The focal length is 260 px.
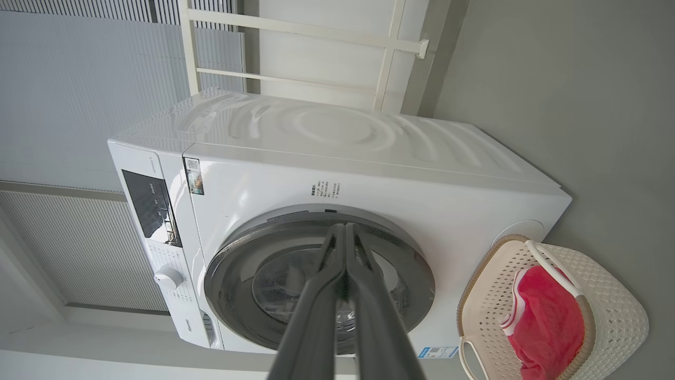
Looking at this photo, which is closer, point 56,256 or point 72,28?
point 72,28

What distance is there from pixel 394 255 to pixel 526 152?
43.5 centimetres

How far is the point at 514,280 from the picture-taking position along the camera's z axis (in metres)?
0.516

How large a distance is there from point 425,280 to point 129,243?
1.981 meters

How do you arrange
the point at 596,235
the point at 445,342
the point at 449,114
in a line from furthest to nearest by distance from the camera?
the point at 449,114 → the point at 445,342 → the point at 596,235

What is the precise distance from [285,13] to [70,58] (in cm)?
108.0

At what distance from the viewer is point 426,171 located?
0.467 m

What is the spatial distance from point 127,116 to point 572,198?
184.7 cm

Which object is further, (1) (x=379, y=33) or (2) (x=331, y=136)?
(1) (x=379, y=33)

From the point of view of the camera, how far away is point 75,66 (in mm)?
1202

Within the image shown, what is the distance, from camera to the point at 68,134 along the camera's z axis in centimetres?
137.0

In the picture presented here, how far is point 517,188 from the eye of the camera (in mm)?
459

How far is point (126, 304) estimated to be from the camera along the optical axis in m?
2.035

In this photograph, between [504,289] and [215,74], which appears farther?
[215,74]

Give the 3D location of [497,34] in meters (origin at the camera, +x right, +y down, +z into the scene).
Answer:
(0.489, -0.539, 0.750)

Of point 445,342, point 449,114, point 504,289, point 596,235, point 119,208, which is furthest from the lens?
point 119,208

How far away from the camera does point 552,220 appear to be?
48.7cm

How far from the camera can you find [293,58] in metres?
1.189

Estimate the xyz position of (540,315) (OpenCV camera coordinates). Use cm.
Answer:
(33.5, 16.7, 40.8)

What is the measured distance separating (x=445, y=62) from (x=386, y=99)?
1.099 feet

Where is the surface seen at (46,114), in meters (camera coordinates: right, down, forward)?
(-1.561, -0.533, 1.311)

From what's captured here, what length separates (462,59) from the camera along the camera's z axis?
94.0 cm

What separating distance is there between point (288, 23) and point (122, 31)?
2.582 ft
